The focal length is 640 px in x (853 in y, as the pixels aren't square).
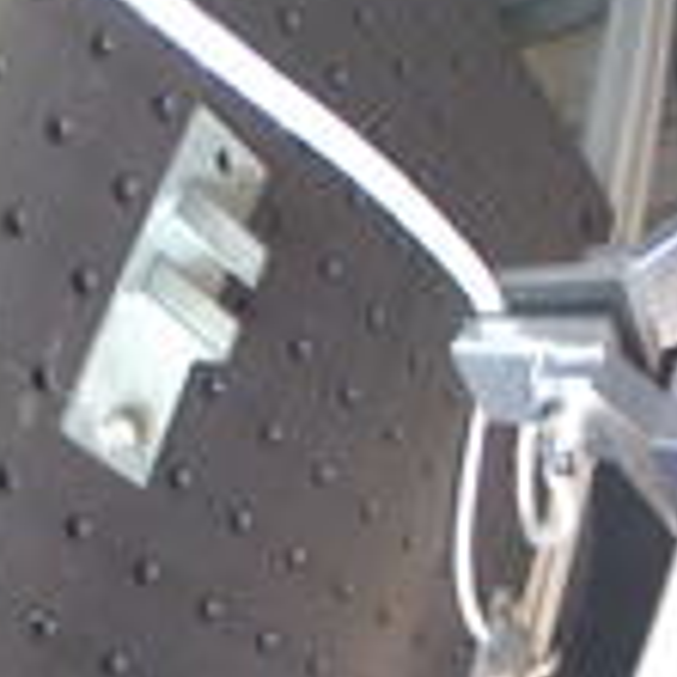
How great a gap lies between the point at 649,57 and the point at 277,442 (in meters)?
0.366

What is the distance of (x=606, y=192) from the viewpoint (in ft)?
1.232

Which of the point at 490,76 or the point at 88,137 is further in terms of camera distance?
the point at 490,76

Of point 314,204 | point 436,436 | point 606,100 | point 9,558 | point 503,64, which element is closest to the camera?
point 9,558

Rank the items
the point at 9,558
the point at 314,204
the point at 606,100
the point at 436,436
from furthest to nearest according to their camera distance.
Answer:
the point at 606,100, the point at 436,436, the point at 314,204, the point at 9,558

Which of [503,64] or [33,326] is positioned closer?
[33,326]

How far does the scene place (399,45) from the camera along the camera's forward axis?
0.817 feet

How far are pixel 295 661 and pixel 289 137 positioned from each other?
140 millimetres

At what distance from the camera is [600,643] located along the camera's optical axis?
635mm

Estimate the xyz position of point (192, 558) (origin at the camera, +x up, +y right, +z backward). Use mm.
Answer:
(-53, -47, -197)

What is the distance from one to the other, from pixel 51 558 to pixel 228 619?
62mm

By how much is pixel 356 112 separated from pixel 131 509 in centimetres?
13.4

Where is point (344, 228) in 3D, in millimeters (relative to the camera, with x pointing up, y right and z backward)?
(30, 2, -232)

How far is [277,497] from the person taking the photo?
0.215 metres

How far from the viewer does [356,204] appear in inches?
9.21

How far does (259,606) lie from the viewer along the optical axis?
211 mm

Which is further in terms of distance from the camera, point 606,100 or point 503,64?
point 606,100

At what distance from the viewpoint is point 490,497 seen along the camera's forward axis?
282 millimetres

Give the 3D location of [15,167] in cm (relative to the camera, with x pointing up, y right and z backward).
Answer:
(3.6, -9.2, -16.5)

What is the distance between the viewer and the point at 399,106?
24.9cm

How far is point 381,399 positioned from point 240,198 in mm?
80

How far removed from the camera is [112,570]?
181 millimetres

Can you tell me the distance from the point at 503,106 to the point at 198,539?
19.9 centimetres
